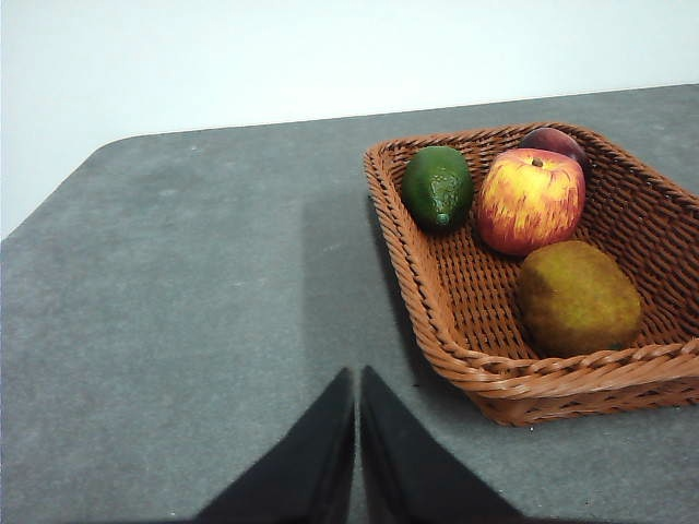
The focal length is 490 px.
**How wide is the green avocado seen at (x=438, y=185), so I know how far to open the claw?
Options: 0.097 m | 0.054 m | 0.175 m | 0.030 m**
0.054 m

**Let's figure out how wide the red-yellow apple seen at (x=532, y=190) is.
Options: 0.066 m | 0.141 m | 0.648 m | 0.302 m**
0.066 m

**Estimate how far from the lens the wicker basket is.
Options: 0.125 m | 0.205 m | 0.337 m**
0.337 m

